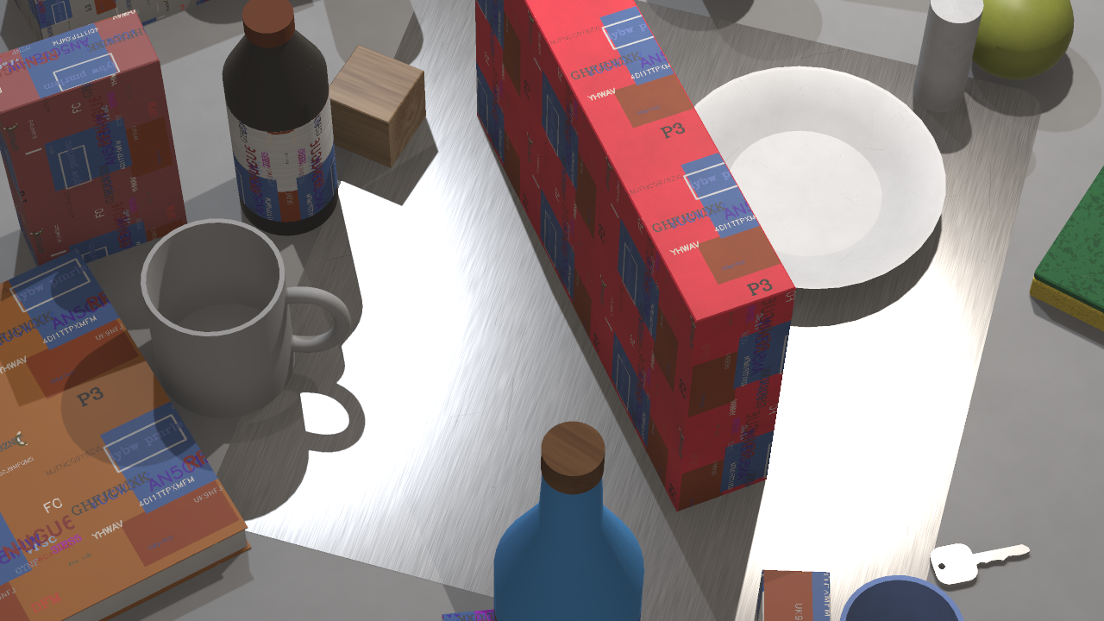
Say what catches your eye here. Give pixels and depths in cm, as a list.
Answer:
- bottle (280,122): 159.4 cm
- plate (829,170): 171.8 cm

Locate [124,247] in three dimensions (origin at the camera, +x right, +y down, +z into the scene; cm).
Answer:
(-26.8, -3.9, 167.9)

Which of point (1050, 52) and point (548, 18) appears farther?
point (1050, 52)

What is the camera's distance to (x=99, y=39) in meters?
1.56

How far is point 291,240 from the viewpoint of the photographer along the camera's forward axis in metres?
1.69

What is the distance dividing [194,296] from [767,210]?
0.36 metres

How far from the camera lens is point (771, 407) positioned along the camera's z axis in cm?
152.2

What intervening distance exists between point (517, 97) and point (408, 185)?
12.3 cm

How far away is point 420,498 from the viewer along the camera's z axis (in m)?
1.58

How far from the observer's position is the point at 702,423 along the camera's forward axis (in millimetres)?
1505

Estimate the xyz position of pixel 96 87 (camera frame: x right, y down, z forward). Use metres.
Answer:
(-0.264, -0.129, 1.548)

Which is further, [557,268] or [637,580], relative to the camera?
[557,268]

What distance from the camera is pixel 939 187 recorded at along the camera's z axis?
1688 mm

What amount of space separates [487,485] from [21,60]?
36.8 cm

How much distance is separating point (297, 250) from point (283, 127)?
0.11 m

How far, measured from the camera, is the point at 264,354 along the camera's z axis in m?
1.58

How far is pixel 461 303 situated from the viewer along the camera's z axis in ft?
5.45

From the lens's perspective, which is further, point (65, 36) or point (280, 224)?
point (280, 224)
